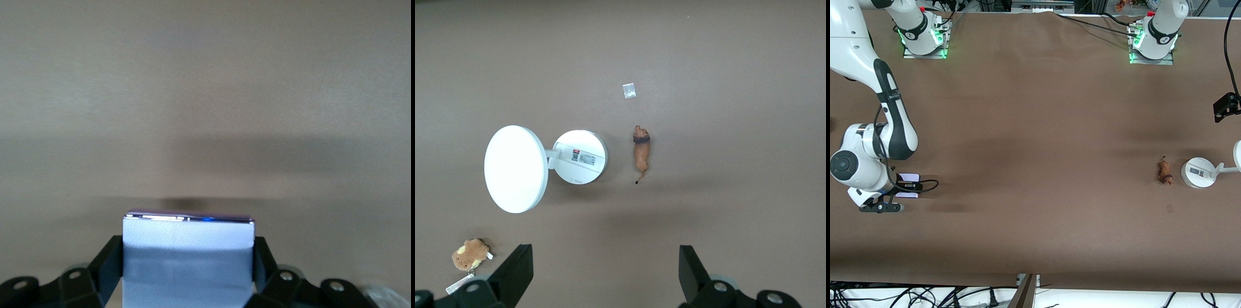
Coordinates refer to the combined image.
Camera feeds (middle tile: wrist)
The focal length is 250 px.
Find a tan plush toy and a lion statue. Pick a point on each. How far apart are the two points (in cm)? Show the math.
Tan plush toy: at (470, 254), depth ~ 57.9 cm
Lion statue: at (641, 150), depth ~ 50.1 cm
Offset in the image plane ~ 46.4 cm
Depth offset = 57.9 - 50.1 = 7.8 cm
Total distance = sqrt(offset in the image plane**2 + depth offset**2) = sqrt(46.4**2 + 7.8**2) = 47.1 cm
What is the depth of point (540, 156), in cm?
30.8
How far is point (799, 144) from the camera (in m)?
0.52
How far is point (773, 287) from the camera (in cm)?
55.3
